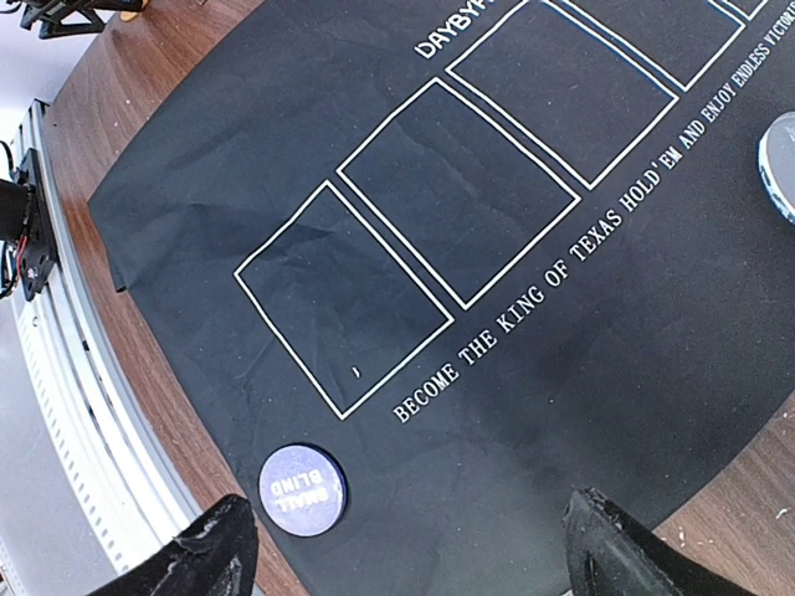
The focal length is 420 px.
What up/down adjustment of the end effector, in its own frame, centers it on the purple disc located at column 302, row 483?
Down by 7.3 cm

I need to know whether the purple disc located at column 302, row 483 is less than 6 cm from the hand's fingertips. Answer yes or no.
No

